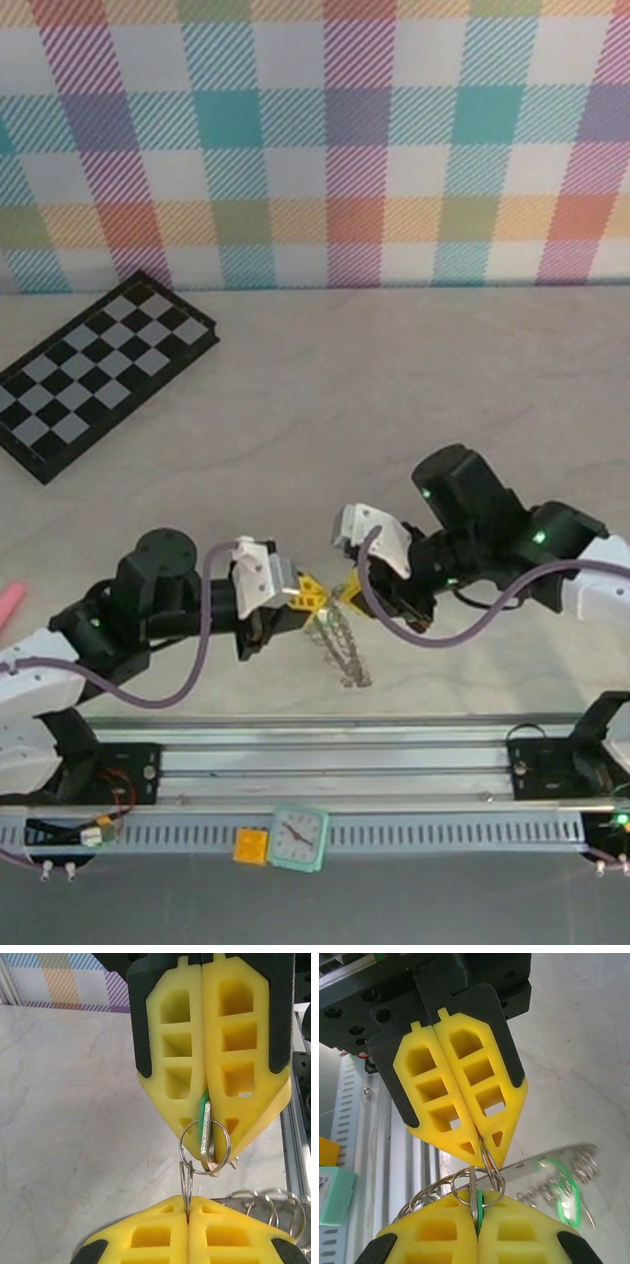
Input: what in-plane offset gets the end effector aligned with the key @ [206, 1127] in the wrist cam view
Round it.
Output: About 0.01 m right and 0.03 m up.
Input: Let me know the depth of the key @ [206, 1127]. Round it.
Output: Estimated at 0.08 m.
